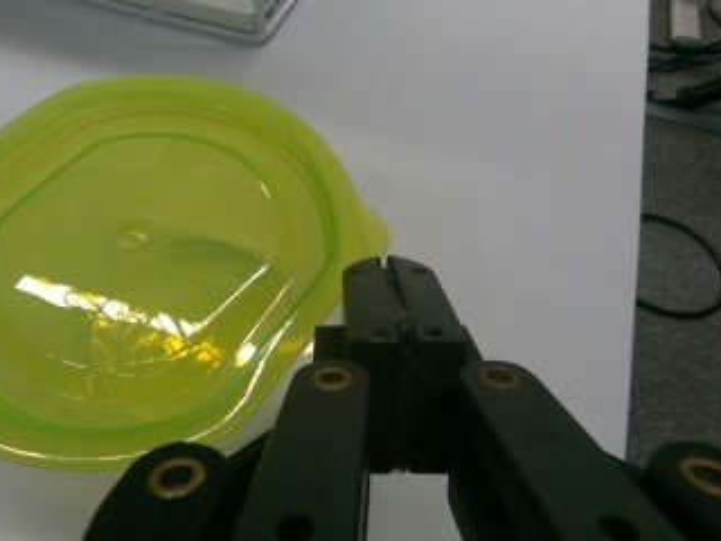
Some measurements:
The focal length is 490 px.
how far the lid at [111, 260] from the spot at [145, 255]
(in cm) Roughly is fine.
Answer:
1 cm
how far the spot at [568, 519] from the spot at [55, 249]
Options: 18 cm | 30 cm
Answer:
18 cm
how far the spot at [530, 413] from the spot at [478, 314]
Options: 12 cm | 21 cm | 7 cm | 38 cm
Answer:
12 cm
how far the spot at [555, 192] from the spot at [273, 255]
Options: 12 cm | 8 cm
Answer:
12 cm
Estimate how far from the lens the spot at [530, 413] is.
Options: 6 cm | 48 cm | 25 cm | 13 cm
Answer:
6 cm
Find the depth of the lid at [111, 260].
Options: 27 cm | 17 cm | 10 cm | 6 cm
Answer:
17 cm
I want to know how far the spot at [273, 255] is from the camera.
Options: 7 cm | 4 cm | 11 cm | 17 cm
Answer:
17 cm
